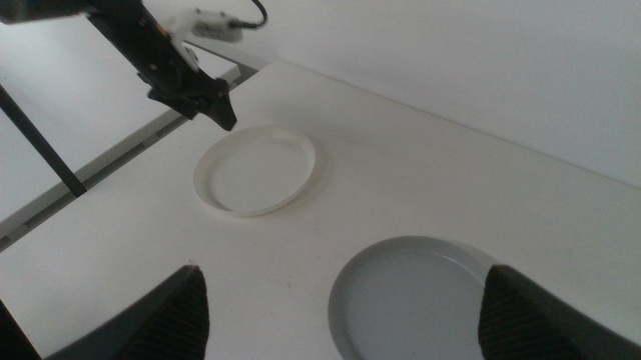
**Question:** Where does the grey bowl at pixel (421, 299) sit, left or right, with respect to the gripper?
**Answer:** Right

**Question:** After a 500 mm push forward along its pointing axis, is the end effector still shy of the grey bowl at pixel (421, 299)? Return a boolean.
**Answer:** False

